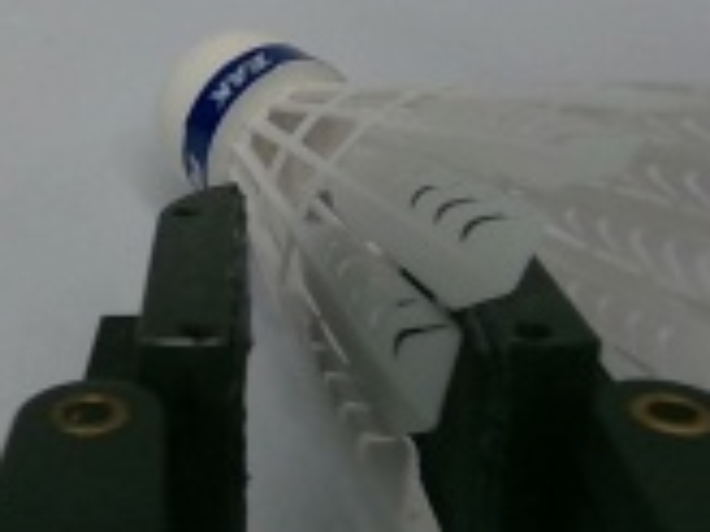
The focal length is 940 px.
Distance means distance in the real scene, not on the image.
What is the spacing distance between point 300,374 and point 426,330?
3.6 cm

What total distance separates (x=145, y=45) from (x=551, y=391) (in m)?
0.110

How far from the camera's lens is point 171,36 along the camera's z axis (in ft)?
0.529

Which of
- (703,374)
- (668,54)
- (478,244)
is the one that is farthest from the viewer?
(668,54)

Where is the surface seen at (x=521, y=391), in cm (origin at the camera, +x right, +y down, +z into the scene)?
(1.3, 1.0, 7.5)

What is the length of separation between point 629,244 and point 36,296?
0.081 m

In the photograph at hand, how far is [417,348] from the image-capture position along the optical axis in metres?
0.082

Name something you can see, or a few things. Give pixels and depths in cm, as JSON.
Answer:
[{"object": "shuttlecock", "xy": [452, 218], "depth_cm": 8.1}]

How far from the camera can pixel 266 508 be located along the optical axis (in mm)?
119

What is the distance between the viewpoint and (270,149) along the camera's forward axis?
0.097 meters

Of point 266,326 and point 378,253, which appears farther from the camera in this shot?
point 266,326

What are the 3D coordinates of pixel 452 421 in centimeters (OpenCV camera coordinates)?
(0.8, 1.3, 8.2)

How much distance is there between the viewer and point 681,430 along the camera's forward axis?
73 millimetres

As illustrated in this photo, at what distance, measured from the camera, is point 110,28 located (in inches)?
6.36

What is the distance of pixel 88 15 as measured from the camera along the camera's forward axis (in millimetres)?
163

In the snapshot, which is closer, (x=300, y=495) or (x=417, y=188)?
(x=417, y=188)

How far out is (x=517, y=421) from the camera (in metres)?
0.076
